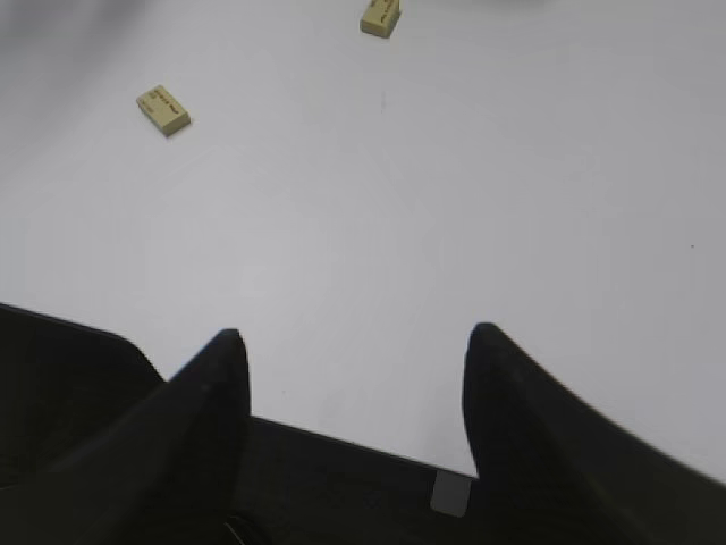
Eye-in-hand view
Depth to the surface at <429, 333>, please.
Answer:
Roughly 0.329 m.
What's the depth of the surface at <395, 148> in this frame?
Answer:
Roughly 0.384 m.
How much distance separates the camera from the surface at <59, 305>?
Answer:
Roughly 0.330 m.
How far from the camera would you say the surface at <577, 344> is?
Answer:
Roughly 0.329 m.
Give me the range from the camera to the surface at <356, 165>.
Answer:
Roughly 0.378 m.
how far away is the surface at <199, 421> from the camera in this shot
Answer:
Roughly 0.087 m.
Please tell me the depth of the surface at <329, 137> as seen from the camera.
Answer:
Roughly 0.386 m.
